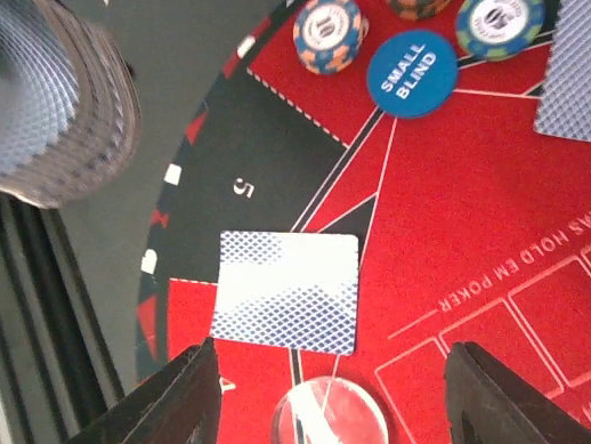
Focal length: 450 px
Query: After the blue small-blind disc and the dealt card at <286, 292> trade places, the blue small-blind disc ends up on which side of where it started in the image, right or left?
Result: Left
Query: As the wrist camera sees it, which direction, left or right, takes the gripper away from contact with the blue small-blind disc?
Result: Left
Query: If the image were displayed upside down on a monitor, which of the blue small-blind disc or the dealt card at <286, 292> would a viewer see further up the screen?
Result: The dealt card
